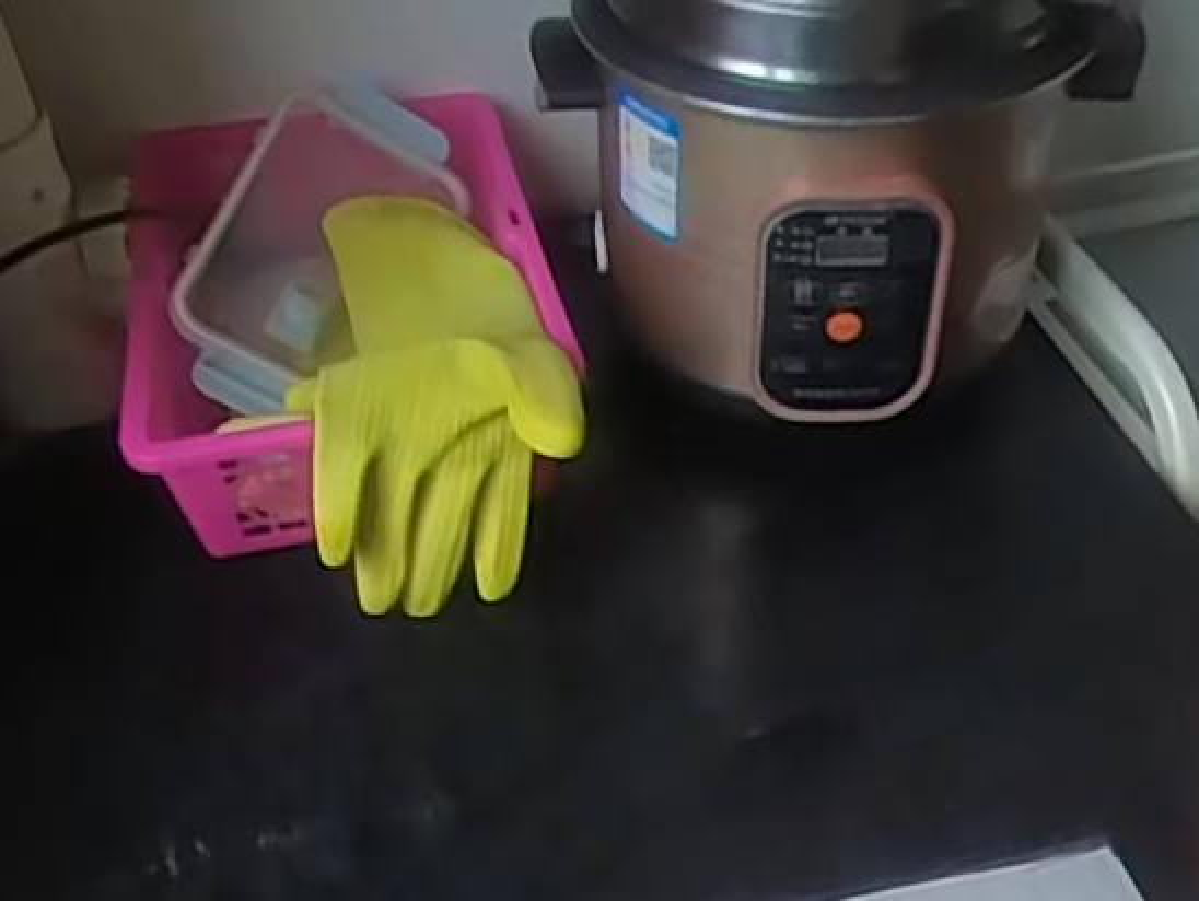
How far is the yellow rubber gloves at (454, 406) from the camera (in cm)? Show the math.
Endpoints: (430, 199), (430, 616)
True size: about 20.3 cm
Size in the image = 616 - 199 = 417 px
Focal length: about 1290 px
Distance = focal length * true size / size in the image = 1290 * 20.3 / 417 = 62.8 cm
